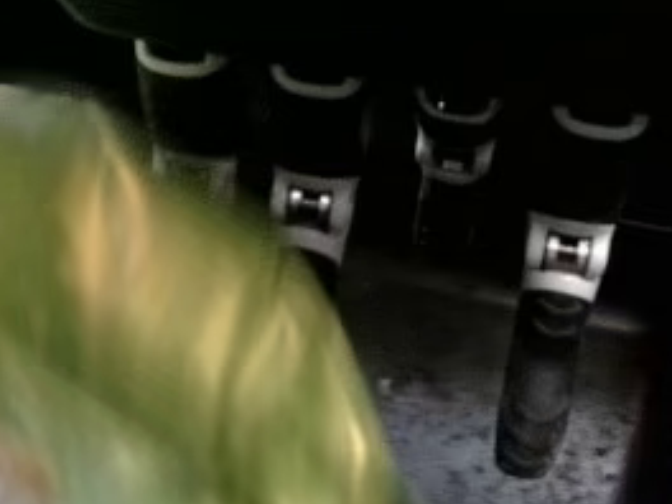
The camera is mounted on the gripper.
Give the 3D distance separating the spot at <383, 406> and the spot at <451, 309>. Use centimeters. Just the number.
4.4
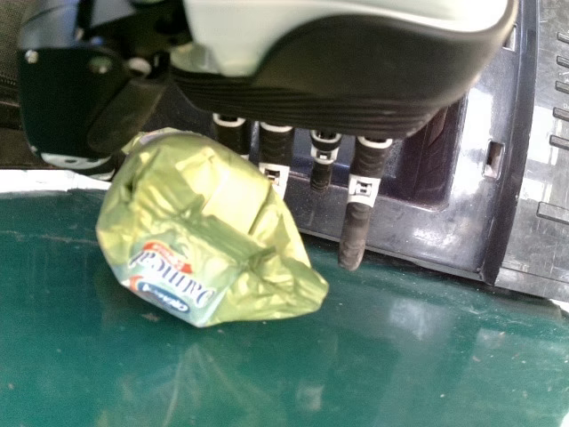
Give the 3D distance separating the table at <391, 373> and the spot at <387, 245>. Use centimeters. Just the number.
13.3
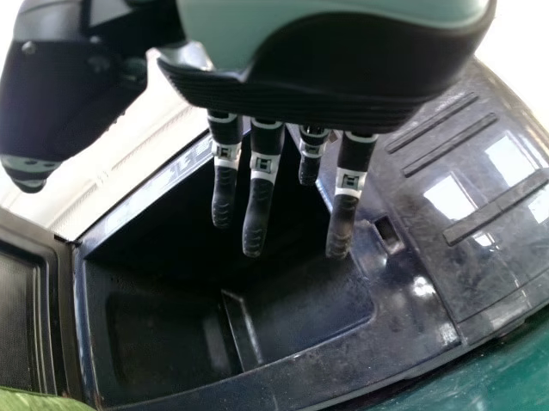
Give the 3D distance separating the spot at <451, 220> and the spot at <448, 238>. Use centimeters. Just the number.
0.9
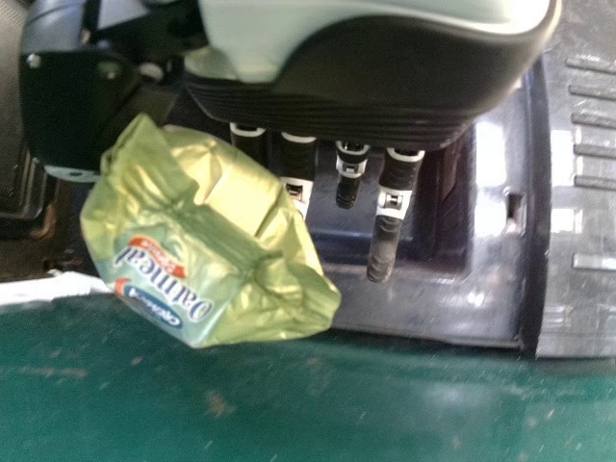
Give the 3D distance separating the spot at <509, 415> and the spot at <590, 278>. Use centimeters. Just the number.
8.9
